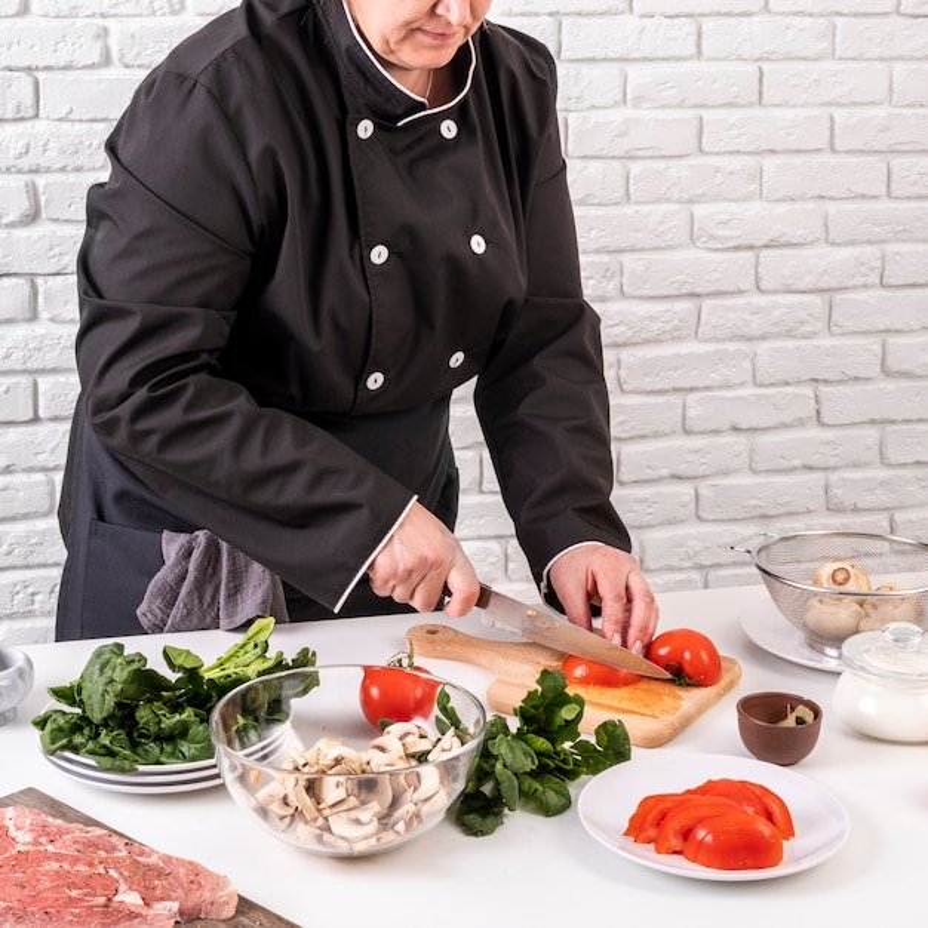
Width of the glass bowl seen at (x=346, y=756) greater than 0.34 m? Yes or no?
no
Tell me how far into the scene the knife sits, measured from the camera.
1.91 m
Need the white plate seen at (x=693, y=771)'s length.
0.21 m
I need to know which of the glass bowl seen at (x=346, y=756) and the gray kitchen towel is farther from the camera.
the gray kitchen towel
